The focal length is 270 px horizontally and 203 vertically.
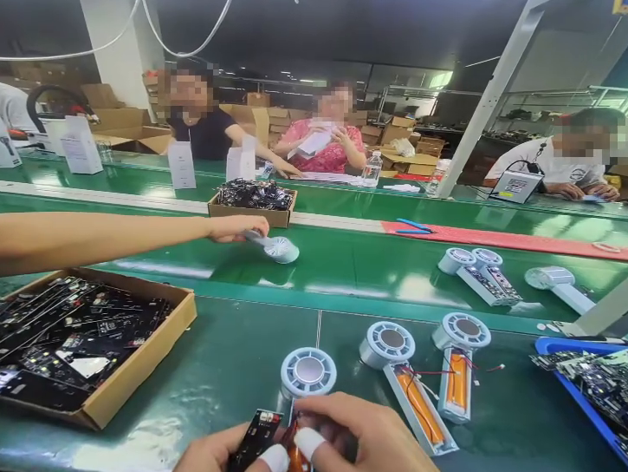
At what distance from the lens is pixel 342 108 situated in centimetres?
119.6

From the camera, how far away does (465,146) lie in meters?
0.90

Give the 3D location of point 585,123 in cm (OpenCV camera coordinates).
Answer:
(119.1, -65.9, 116.4)

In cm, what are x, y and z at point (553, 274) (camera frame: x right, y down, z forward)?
(49.1, 10.2, 59.1)

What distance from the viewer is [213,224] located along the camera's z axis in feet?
1.52

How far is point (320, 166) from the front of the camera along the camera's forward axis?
1.30 meters

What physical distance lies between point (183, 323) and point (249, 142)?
69.9 cm

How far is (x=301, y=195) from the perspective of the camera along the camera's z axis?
4.005ft

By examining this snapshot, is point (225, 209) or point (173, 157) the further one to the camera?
point (173, 157)

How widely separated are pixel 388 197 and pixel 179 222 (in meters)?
0.92

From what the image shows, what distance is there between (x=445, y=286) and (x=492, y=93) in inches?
30.41

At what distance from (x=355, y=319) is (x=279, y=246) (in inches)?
8.56

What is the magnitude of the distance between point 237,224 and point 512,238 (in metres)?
0.76

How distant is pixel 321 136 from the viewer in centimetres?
98.5

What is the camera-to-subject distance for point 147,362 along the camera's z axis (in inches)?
12.80

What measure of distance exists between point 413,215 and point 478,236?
1.489 ft

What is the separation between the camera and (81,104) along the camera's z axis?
118.7cm

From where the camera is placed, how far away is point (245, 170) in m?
0.82

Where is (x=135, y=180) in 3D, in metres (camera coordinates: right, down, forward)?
(-0.800, -0.328, 1.168)
